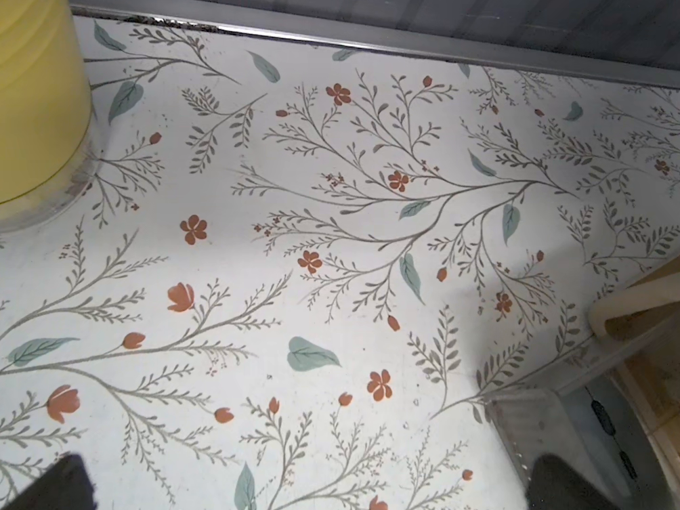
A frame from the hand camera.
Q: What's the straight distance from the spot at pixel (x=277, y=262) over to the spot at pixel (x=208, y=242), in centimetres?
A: 4.3 cm
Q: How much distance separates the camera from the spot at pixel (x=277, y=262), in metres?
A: 0.281 m
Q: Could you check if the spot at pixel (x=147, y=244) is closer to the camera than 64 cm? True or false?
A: true
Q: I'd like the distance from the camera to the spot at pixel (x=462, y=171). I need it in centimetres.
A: 34.7 cm
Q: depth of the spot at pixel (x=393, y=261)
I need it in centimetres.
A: 30.7 cm
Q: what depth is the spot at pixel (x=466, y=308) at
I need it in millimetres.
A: 314 mm
